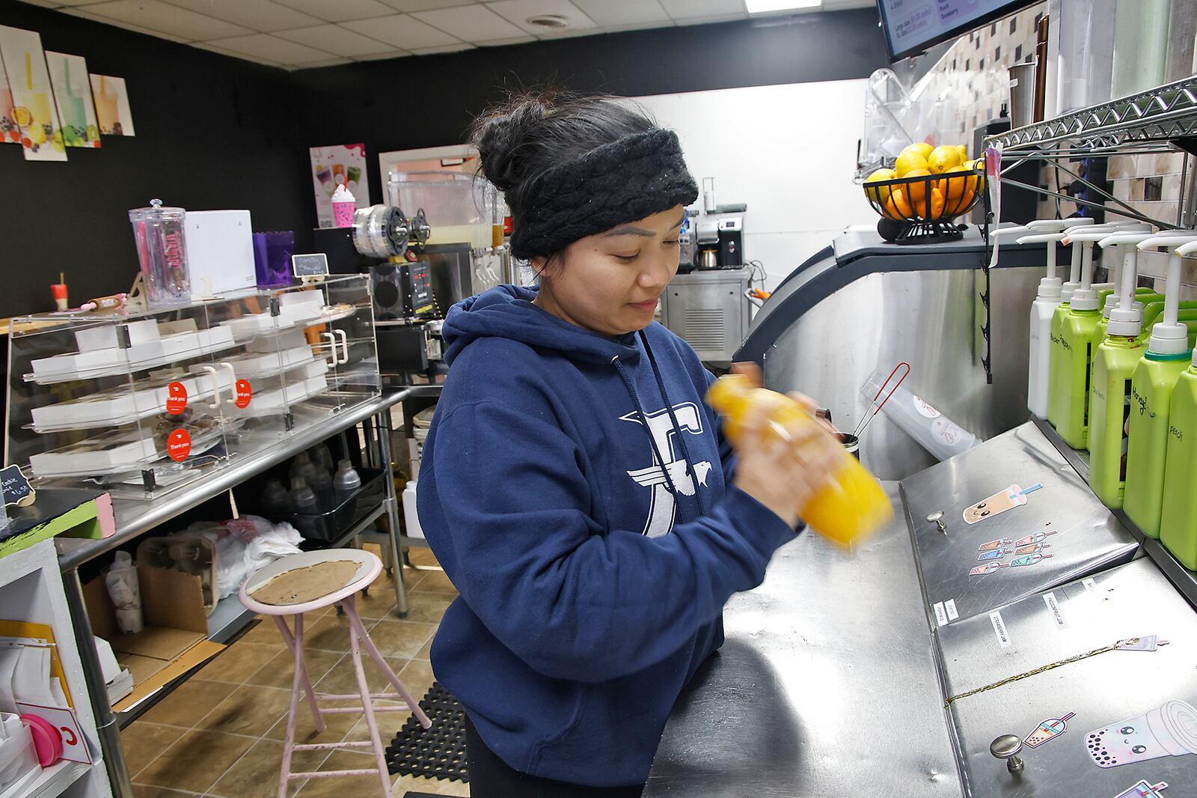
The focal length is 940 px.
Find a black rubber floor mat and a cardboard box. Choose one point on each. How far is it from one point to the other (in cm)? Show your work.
Black rubber floor mat: pixel (432, 740), depth: about 254.4 cm
Cardboard box: pixel (159, 632), depth: about 239.8 cm
Offset in the image plane: about 74.7 cm
Depth offset = 254.4 - 239.8 = 14.6 cm
Total distance = sqrt(offset in the image plane^2 + depth offset^2) = sqrt(74.7^2 + 14.6^2) = 76.1 cm
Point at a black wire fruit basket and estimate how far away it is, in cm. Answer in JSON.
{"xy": [927, 203], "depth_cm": 184.6}
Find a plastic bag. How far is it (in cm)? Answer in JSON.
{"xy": [125, 594], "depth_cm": 237.0}
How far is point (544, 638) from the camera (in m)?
1.08
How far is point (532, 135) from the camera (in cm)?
121.8
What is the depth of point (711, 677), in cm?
135.8
